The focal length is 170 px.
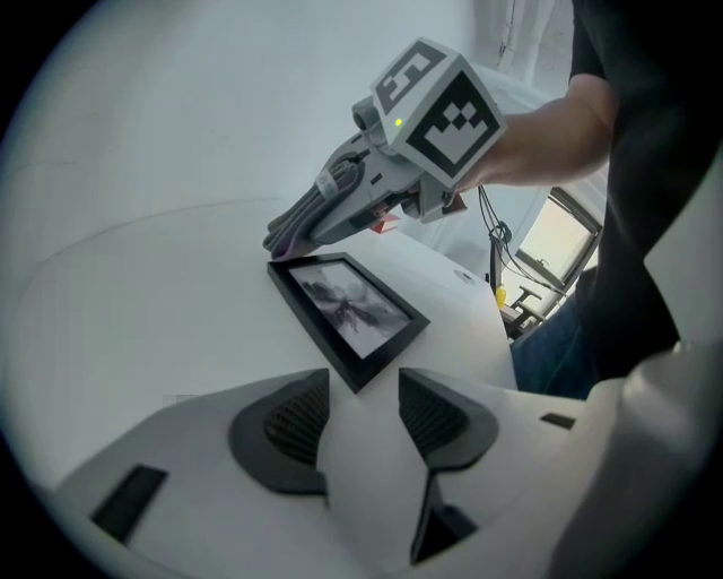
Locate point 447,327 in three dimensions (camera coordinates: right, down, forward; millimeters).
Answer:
(113, 52, 209)

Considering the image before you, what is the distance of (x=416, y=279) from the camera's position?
0.286m

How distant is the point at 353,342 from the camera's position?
0.137 meters

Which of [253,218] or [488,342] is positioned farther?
[253,218]

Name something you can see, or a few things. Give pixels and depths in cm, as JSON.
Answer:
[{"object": "cloth", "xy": [307, 223], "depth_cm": 15.7}]

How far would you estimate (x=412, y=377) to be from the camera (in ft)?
0.318

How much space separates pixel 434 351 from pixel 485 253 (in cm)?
178.7

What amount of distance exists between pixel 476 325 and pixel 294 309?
0.259m

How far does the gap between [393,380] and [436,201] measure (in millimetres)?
149

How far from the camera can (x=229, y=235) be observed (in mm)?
210

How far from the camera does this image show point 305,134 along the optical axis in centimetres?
34.3

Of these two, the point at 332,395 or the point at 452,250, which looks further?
the point at 452,250

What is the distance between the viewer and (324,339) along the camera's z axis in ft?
0.418

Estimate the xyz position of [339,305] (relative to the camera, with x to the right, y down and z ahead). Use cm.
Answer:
(-2.3, 1.7, 16.5)

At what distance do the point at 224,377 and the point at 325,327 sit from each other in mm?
84

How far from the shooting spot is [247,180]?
0.308 meters

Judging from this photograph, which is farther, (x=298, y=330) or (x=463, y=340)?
(x=463, y=340)

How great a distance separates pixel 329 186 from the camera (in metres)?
0.136
